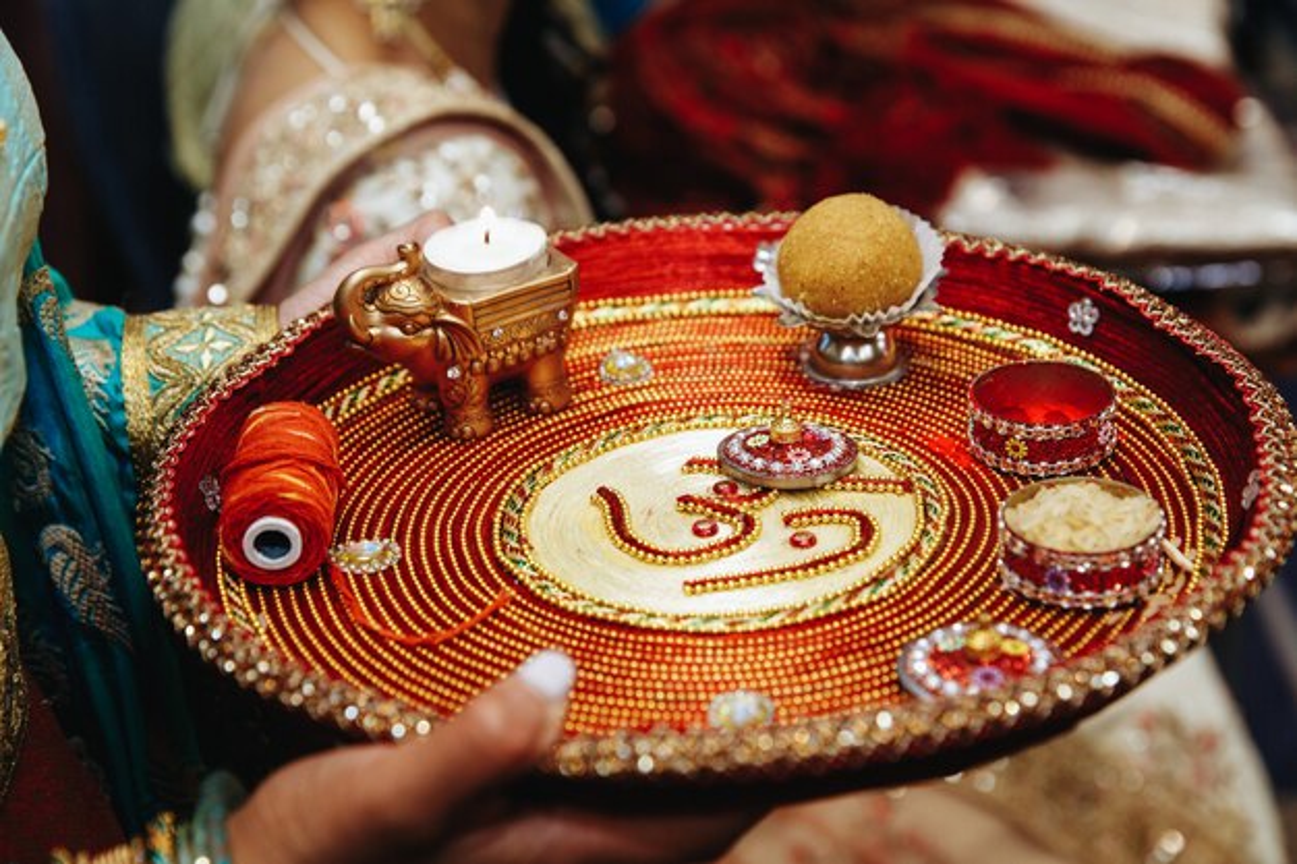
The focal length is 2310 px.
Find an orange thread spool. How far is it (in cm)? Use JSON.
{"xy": [280, 494], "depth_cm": 65.7}
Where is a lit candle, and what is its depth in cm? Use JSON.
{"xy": [485, 251], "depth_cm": 71.0}
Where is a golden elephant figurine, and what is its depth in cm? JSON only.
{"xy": [465, 334], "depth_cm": 70.5}
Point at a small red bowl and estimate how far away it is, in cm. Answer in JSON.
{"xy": [1080, 566], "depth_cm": 62.9}
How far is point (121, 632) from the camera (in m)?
0.739
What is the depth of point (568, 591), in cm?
65.7
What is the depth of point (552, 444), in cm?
73.0
